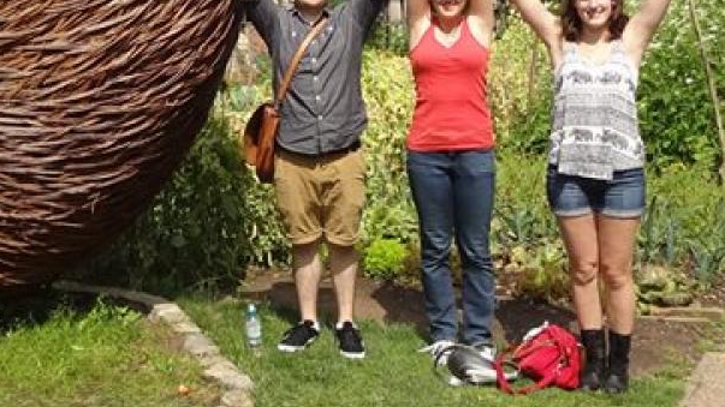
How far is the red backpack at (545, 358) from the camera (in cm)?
514.5
